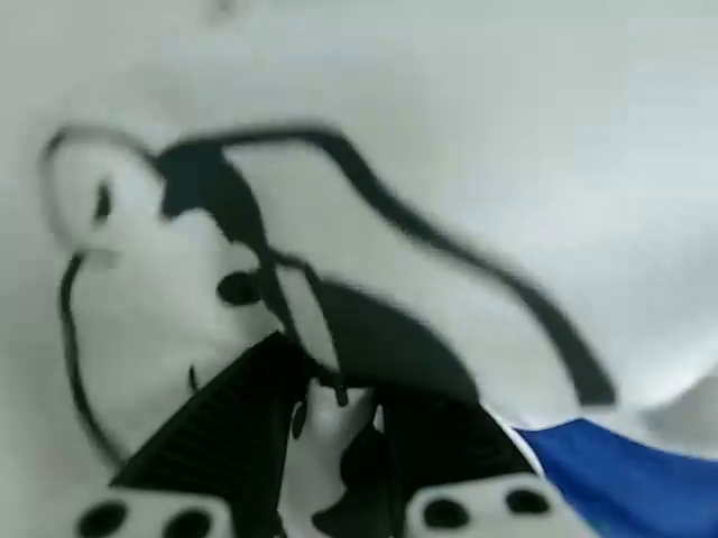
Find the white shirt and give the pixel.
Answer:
[449,135]

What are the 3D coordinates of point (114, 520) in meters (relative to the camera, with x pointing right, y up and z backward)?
(-0.038, -0.039, -0.080)

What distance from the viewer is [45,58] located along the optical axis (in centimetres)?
14.2

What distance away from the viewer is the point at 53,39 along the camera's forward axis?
14.1 centimetres

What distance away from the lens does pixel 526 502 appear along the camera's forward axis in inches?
3.29

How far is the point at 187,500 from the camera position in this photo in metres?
0.081

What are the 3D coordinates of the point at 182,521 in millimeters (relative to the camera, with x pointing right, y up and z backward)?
(-27, -39, -78)

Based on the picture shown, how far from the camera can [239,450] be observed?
9.9 centimetres

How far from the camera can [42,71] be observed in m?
0.143

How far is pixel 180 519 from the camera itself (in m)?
0.078

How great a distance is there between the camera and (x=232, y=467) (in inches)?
3.73
